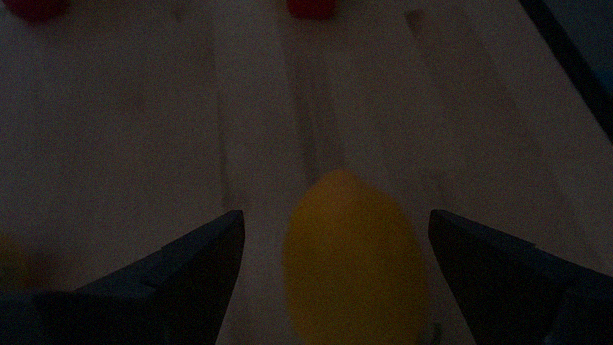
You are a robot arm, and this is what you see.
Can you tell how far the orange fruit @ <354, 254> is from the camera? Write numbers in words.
Four inches.
